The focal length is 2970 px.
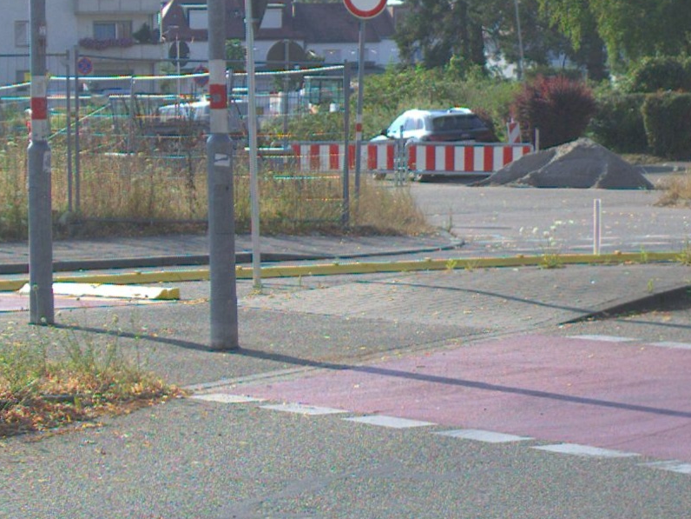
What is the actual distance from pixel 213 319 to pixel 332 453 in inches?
285

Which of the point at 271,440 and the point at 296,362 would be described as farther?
the point at 296,362

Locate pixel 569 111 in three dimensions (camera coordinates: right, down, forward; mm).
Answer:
(5252, -3440, 69989)

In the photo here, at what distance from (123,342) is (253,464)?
606cm

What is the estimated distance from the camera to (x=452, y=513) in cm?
1089

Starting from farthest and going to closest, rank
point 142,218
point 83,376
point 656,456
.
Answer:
point 142,218 → point 83,376 → point 656,456

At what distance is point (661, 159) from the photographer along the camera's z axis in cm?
5829

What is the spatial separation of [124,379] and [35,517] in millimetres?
4292

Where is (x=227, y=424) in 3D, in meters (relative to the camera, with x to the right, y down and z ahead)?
(-0.54, 0.76, 13.77)

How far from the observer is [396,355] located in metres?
17.3

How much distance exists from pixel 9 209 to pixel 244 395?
1674cm

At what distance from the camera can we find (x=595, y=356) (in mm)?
17068

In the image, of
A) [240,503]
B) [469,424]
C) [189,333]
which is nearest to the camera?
[240,503]

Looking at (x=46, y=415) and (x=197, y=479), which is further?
(x=46, y=415)

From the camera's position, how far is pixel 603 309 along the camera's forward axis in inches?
801

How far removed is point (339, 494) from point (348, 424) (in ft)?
7.73

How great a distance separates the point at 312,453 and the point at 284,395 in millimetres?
2353

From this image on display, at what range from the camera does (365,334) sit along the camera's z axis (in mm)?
18602

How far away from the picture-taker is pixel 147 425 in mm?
13731

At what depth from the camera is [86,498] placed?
37.0 feet

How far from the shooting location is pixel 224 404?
14593mm

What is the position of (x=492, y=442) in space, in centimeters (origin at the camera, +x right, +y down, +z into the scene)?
(64, 79, 1299)
